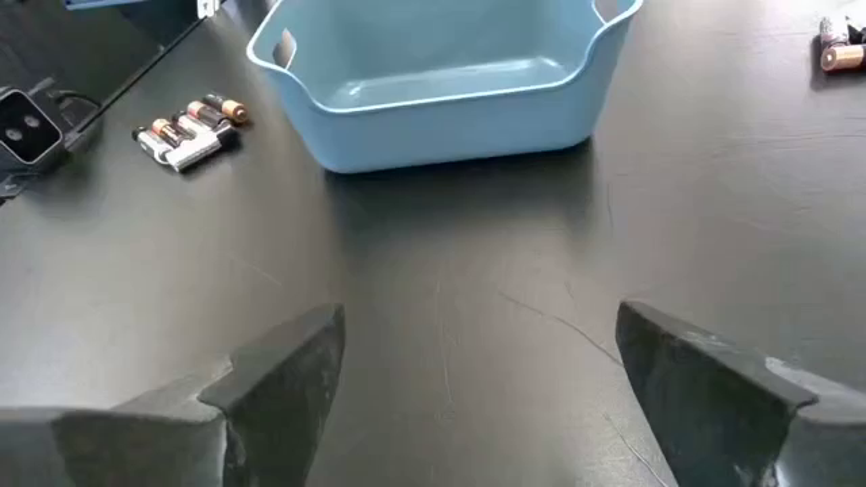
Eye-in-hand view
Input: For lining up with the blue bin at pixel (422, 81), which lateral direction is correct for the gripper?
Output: Left
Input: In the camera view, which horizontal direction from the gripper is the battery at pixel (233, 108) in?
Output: Left
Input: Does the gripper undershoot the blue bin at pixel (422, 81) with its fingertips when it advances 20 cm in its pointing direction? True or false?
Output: True
